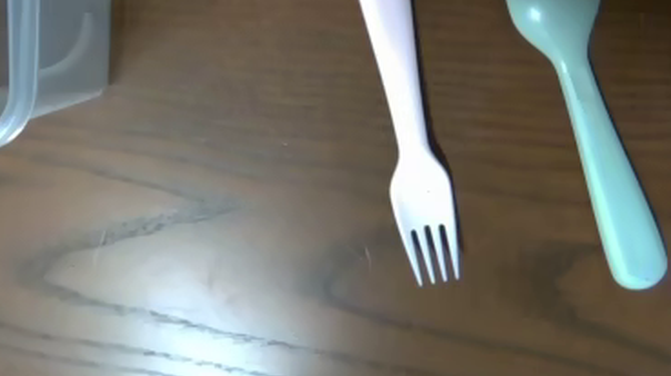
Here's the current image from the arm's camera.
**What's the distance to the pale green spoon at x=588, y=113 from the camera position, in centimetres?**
around 25.5 centimetres

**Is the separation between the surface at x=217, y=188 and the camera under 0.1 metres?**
no

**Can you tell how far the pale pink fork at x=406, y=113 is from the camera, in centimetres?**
around 25.2 centimetres

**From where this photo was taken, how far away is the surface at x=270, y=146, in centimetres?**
around 25.9 centimetres

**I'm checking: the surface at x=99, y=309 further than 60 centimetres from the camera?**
no

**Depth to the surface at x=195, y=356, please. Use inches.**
around 11.0 inches

